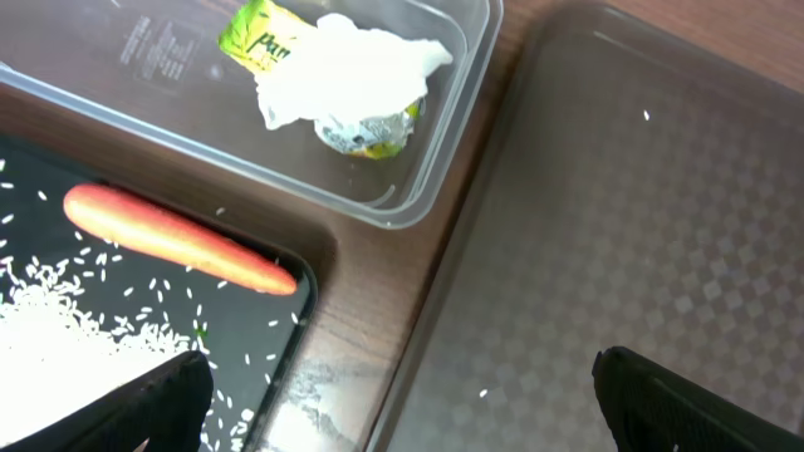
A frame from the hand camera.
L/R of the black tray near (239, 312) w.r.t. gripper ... left
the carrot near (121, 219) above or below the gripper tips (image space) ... above
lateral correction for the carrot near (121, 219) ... left by 161 mm
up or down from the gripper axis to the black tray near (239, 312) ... down
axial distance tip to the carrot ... 137 mm
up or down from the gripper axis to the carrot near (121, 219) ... down
